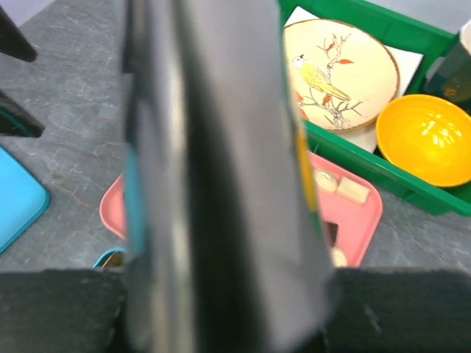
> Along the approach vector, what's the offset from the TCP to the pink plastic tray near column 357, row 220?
10.6 cm.
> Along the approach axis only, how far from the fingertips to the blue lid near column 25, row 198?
14.2 cm.
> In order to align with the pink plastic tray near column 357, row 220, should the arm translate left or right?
Right.
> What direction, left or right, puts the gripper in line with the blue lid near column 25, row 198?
Left.
